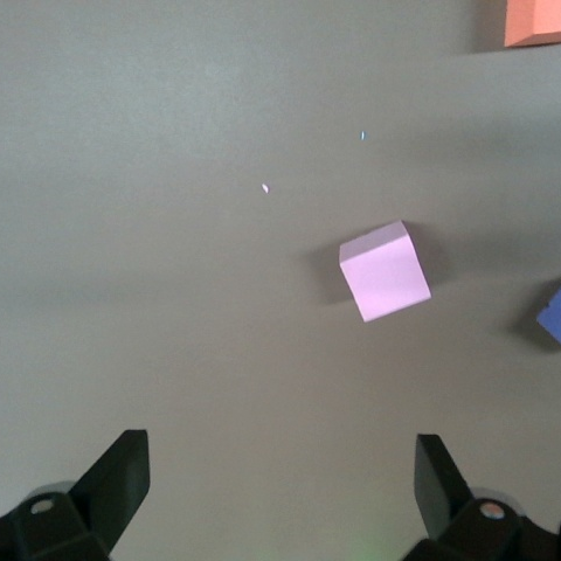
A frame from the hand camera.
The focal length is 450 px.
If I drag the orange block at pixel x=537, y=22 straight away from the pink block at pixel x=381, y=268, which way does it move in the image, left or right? right
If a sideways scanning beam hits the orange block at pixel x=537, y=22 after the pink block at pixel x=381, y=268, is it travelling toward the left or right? right
